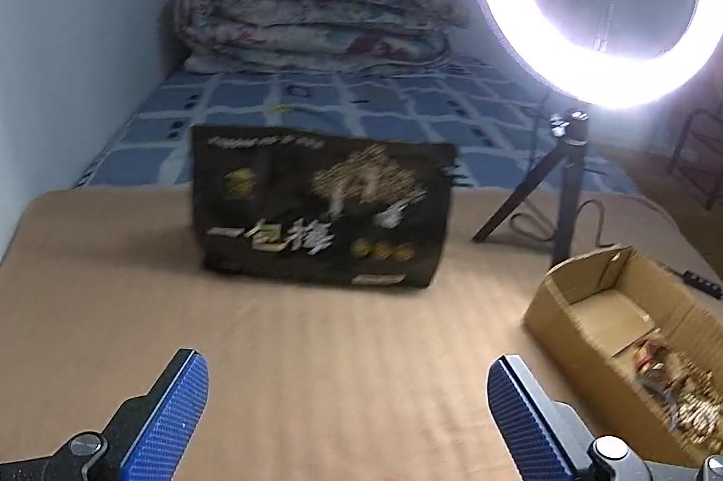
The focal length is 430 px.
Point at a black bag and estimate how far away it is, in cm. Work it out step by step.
Position in the image: (324, 216)
Endpoints: (191, 195), (447, 220)
Apparent span = √((447 − 191)² + (220 − 195)²) = 257 px
True span ≈ 23.5 cm
Distance = focal length × true span / apparent span = 430 × 23.5 / 257 = 39.3 cm
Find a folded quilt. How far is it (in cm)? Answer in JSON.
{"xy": [313, 9], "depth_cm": 94.6}
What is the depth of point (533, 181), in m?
0.427
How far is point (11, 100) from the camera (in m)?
0.380
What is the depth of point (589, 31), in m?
0.299
